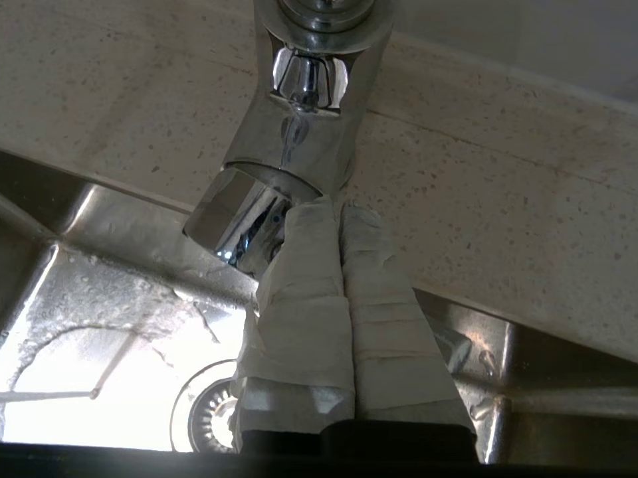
The distance from the camera to the spot at pixel [276, 158] is 15.8 centimeters.
The distance from the camera to the spot at pixel [579, 223] is 23.7 centimeters.
The distance from the camera to the spot at pixel [408, 230] is 23.2 centimeters.
The distance from the camera to the spot at pixel [403, 222] is 23.3 centimeters.
The distance from the camera to the spot at pixel [170, 358] is 39.1 centimeters.
The distance from the camera to the spot at pixel [193, 423] is 38.3 centimeters.
Between the spot at pixel [193, 423] and the spot at pixel [276, 158], the distance is 31.7 centimeters.
